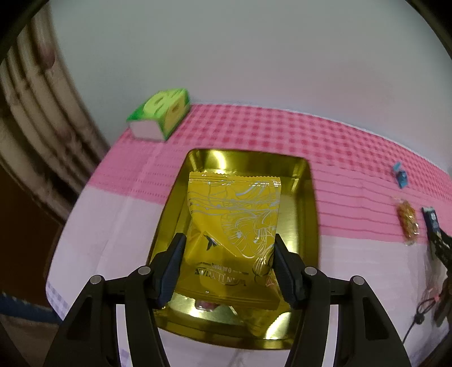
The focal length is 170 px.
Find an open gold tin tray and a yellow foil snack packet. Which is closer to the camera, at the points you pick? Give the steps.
Open gold tin tray: pixel (309, 203), depth ≈ 20.5 cm
Yellow foil snack packet: pixel (234, 214), depth ≈ 10.3 cm
Compare the depths: 10.3 < 20.5
Closer to the camera: yellow foil snack packet
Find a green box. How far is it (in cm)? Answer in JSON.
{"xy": [160, 114], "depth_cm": 30.3}
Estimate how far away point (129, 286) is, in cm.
6.1
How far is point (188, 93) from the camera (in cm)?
40.5
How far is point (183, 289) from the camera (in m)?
0.093
